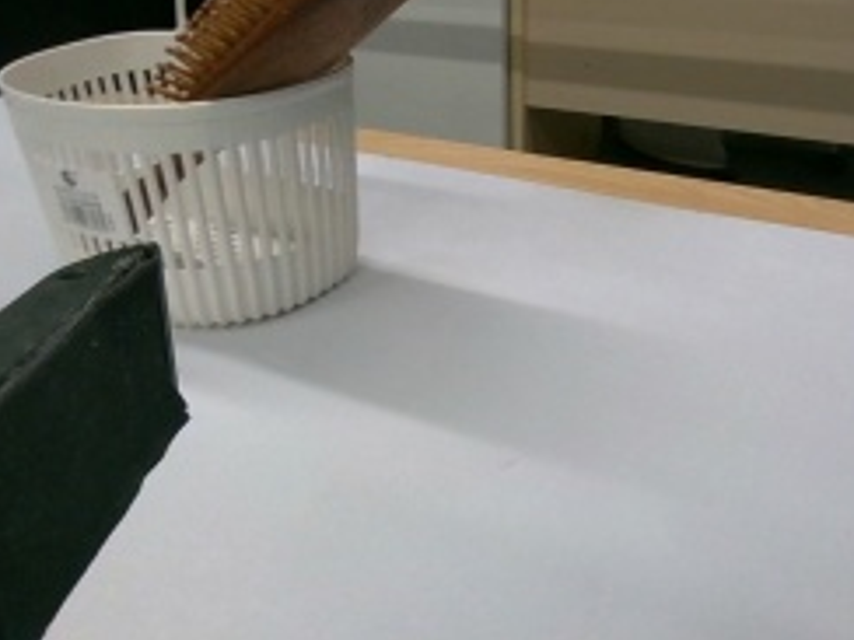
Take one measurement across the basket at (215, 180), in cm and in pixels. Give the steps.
Real span ≈ 13.3 cm
Edges: (33, 180), (355, 180)
Span in pixels = 355 - 33 = 322 px
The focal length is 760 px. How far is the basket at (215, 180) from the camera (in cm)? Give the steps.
Depth = focal length × real span / span in pixels = 760 × 13.3 / 322 = 31.4 cm
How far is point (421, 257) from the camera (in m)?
0.381
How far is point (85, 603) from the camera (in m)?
0.204
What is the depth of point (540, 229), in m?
0.403
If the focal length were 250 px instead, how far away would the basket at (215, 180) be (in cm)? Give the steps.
Depth = focal length × real span / span in pixels = 250 × 13.3 / 322 = 10.3 cm
